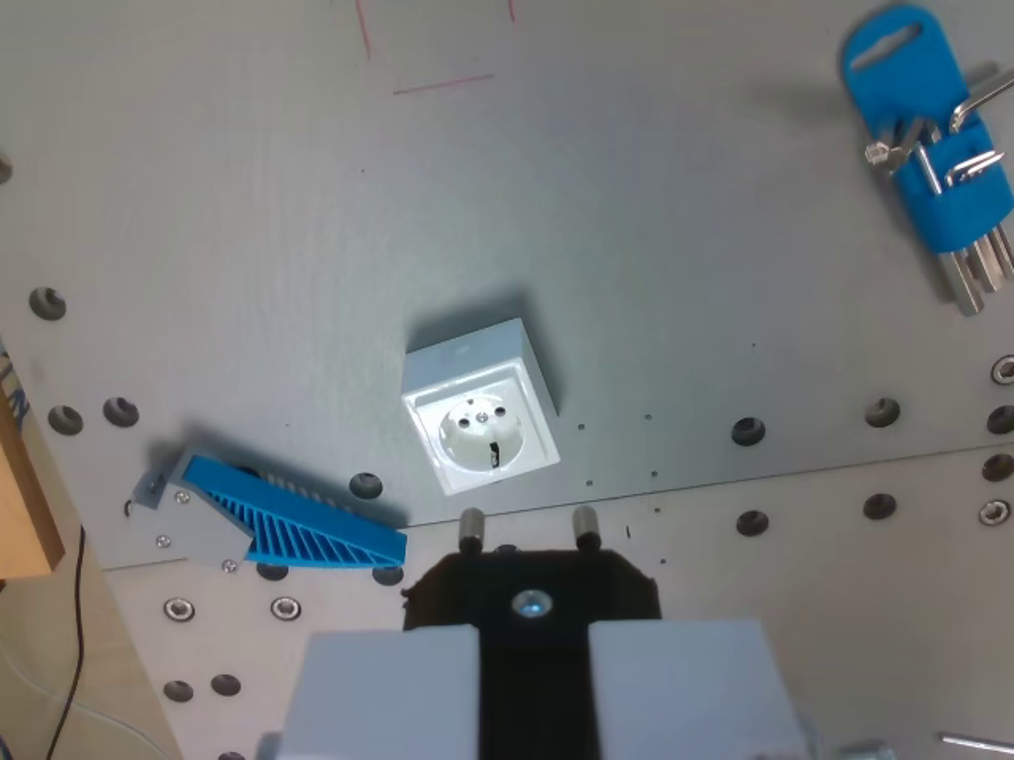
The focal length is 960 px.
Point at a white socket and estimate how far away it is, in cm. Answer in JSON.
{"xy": [472, 388], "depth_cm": 44.7}
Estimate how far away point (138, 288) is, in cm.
47.5
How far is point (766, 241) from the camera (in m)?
0.464
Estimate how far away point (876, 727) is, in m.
0.621
